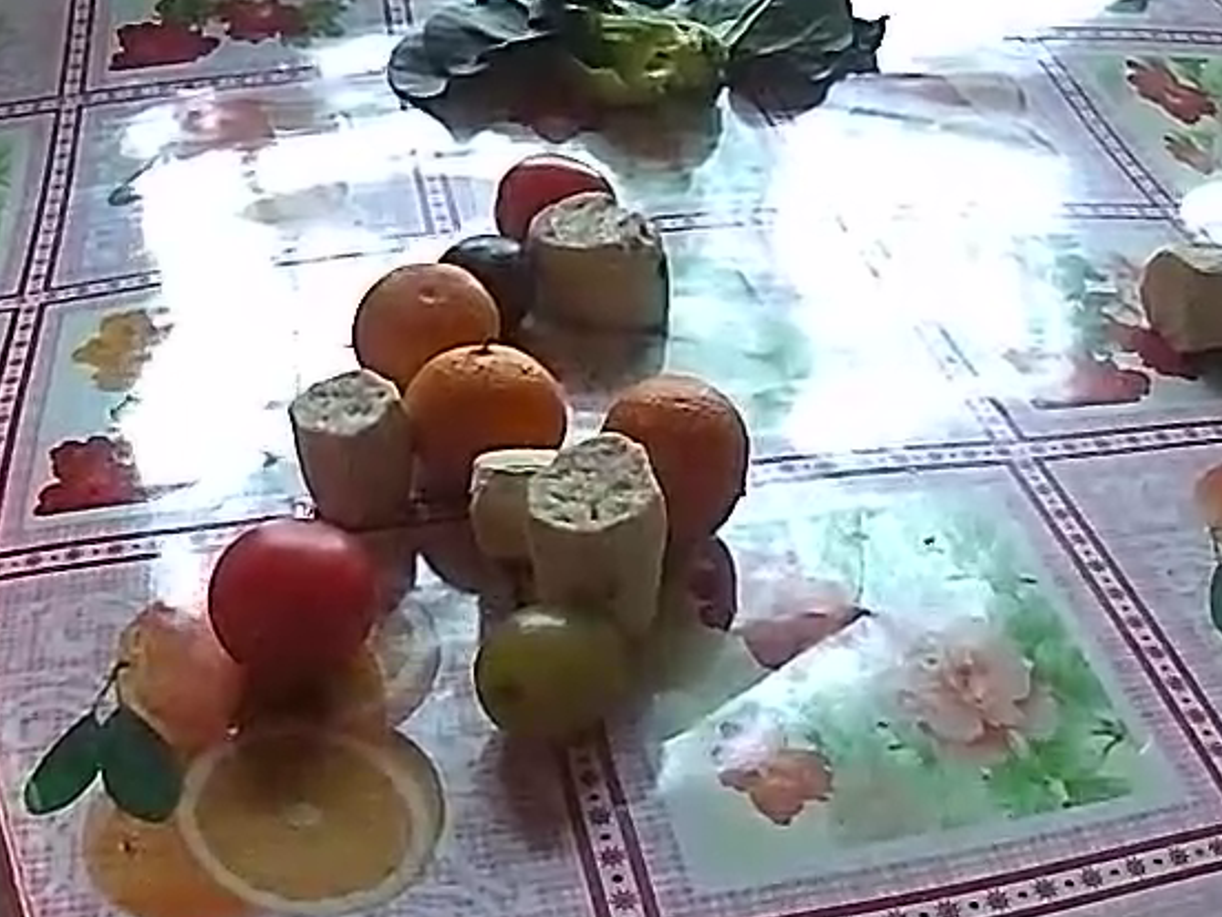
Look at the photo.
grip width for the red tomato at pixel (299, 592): 3cm
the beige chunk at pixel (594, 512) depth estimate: 25cm
